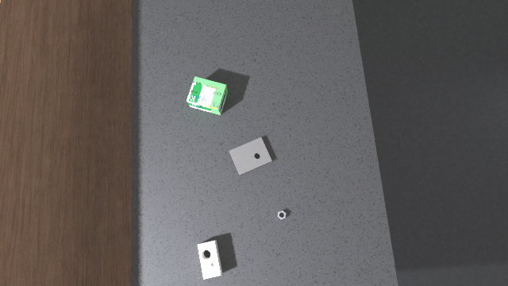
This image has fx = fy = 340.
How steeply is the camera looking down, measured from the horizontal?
About 77°

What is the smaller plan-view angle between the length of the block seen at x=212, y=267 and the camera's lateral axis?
About 78°

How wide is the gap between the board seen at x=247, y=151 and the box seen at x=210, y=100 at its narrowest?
About 10 cm

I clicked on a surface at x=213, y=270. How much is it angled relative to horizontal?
About 1°

